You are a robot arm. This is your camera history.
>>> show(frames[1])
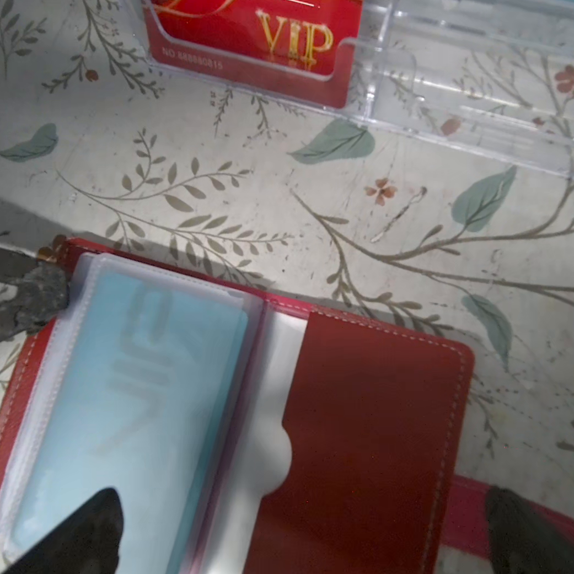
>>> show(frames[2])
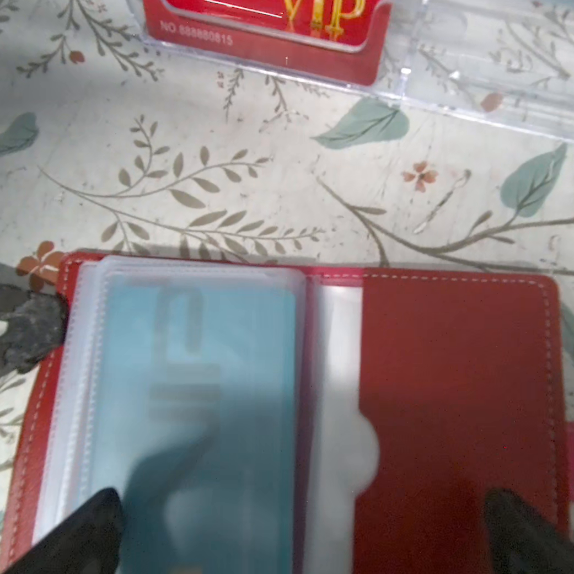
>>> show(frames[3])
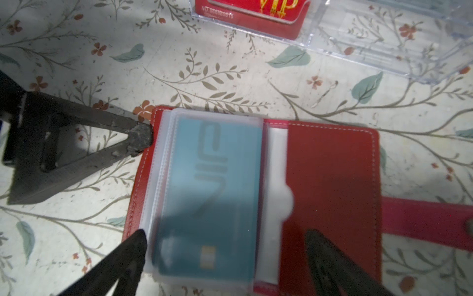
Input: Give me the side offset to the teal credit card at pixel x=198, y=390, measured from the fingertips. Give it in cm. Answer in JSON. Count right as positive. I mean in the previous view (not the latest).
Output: {"right_cm": -2.8}
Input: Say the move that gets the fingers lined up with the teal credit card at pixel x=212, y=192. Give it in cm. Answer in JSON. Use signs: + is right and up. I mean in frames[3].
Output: {"right_cm": -0.8, "up_cm": 1.8}
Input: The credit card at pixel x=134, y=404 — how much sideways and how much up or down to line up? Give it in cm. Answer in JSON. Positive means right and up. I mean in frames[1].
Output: {"right_cm": -5.6, "up_cm": 0.2}
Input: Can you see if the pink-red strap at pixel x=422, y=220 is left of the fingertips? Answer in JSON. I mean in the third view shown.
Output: {"result": false}
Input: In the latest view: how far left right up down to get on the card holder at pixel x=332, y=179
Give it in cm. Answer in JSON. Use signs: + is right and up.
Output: {"right_cm": 6.9, "up_cm": 2.1}
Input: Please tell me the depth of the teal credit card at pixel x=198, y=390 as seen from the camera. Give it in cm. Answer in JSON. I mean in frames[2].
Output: {"result_cm": 10.1}
